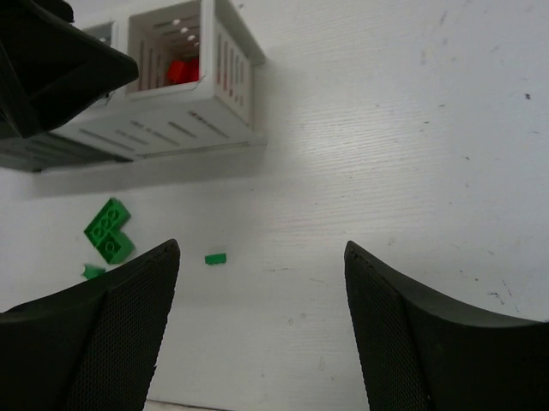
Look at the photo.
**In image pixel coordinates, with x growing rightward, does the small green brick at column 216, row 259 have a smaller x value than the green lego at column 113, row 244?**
no

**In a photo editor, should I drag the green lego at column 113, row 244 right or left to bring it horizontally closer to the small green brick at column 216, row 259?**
right

